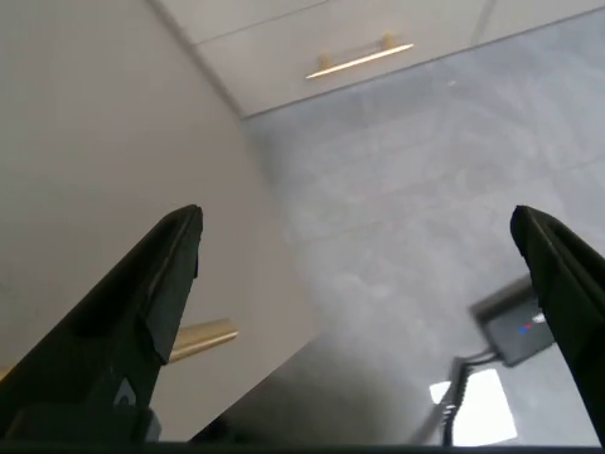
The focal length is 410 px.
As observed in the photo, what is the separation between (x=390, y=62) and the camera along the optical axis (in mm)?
682

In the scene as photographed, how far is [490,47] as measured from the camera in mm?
791

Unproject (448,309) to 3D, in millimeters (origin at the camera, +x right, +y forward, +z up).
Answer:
(254, 704, -144)

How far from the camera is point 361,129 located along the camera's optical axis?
79.3 cm

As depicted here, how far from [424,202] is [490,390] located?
1.123 ft

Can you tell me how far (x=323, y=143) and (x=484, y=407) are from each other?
553 mm

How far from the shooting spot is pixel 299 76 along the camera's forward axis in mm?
644

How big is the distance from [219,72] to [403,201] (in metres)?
0.384

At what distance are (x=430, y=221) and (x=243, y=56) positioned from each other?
0.419m

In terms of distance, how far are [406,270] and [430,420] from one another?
0.847 feet

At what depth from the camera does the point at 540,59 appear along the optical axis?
30.53 inches

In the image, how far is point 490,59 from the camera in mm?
787

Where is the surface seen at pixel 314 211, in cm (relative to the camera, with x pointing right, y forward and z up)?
(2.4, 77.7, 3.0)

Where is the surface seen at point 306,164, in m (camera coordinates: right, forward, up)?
(0.010, 0.796, 0.121)

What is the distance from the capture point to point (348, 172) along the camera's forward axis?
781 millimetres

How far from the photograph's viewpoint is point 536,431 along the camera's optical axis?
658 mm

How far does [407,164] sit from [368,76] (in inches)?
6.89

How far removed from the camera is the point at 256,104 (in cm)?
69.9
